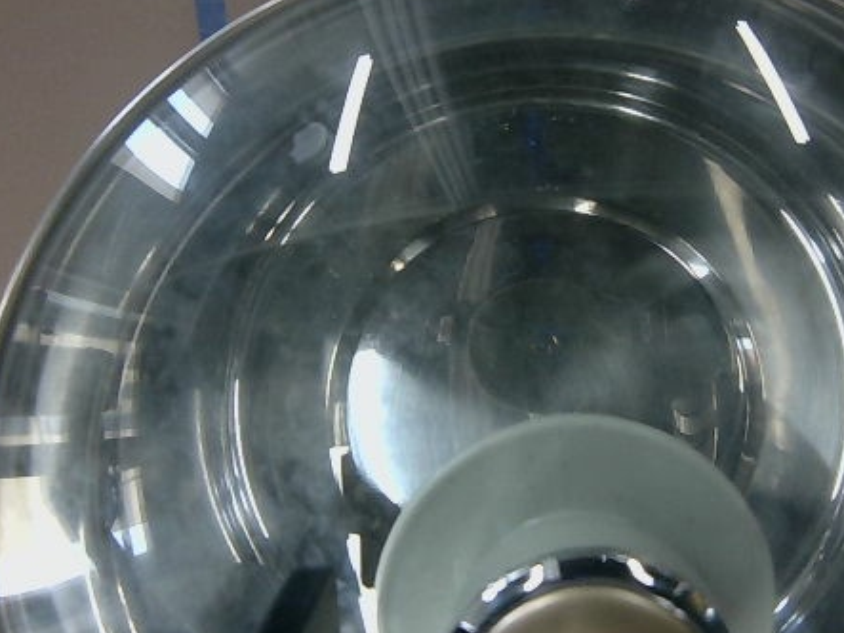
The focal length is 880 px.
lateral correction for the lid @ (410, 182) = left
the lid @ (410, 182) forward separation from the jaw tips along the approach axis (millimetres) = 82
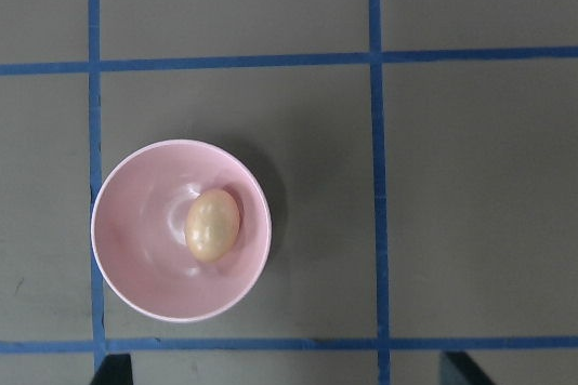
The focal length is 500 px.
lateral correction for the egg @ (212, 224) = left
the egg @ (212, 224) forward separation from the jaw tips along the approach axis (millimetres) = 232
